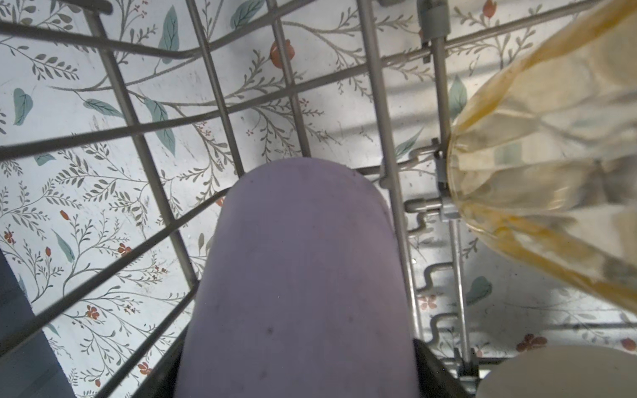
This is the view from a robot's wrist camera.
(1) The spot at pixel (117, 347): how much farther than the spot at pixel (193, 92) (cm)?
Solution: 9.2 cm
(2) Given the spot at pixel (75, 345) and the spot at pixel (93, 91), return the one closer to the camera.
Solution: the spot at pixel (93, 91)
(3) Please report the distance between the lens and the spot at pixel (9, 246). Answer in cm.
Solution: 25.9 cm
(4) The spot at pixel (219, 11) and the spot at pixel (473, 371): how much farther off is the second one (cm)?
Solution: 3.2 cm
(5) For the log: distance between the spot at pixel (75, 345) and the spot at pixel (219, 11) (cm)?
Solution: 34.5 cm
